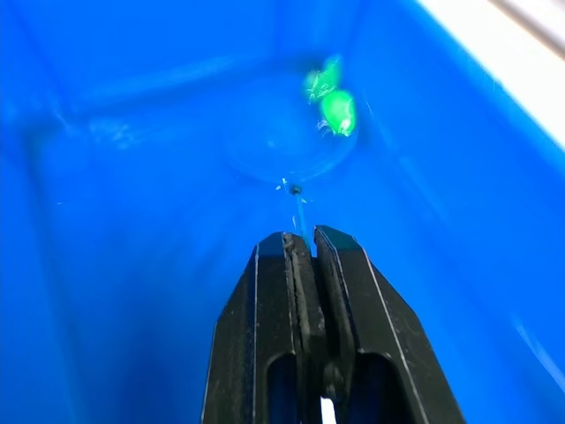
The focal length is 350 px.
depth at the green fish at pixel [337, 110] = 16.6 centimetres.
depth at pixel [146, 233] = 14.0 centimetres.
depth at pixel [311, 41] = 17.5 centimetres.
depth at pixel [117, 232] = 13.9 centimetres.
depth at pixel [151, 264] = 13.3 centimetres.
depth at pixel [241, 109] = 17.4 centimetres.
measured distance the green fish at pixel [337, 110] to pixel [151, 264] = 10.8 centimetres.
